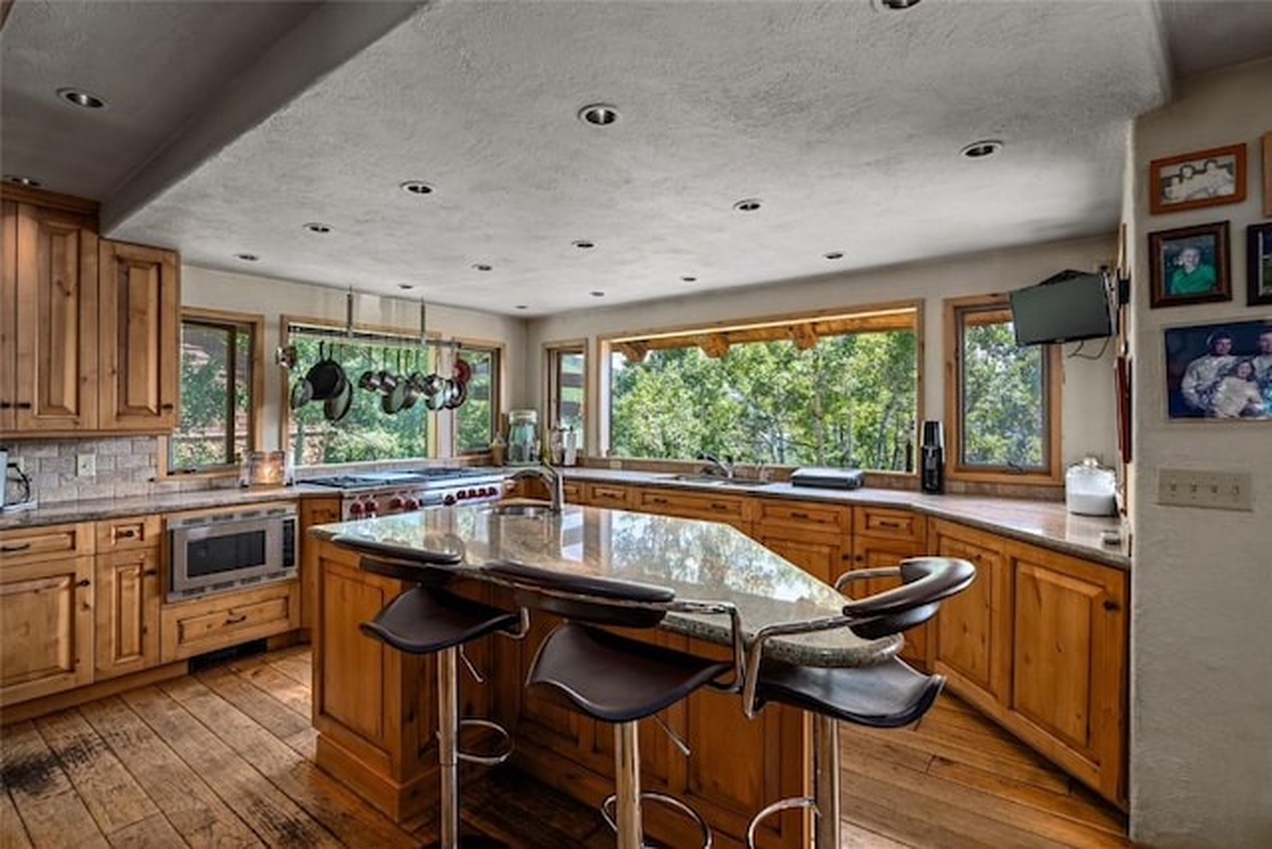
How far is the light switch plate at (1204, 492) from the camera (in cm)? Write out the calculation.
Edge pixels: (1157, 487), (1252, 492)
True size ≈ 28.6 cm
Apparent size = √((1252 − 1157)² + (492 − 487)²) = 95 px
Focal length ≈ 610 px
Distance = focal length × true size ÷ apparent size = 610 × 28.6 ÷ 95 = 183.6 cm
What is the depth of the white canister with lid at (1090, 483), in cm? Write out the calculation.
Edge pixels: (1090, 457), (1090, 517)
True size ≈ 27.6 cm
Apparent size = 517 − 457 = 60 px
Distance = focal length × true size ÷ apparent size = 610 × 27.6 ÷ 60 = 280.6 cm
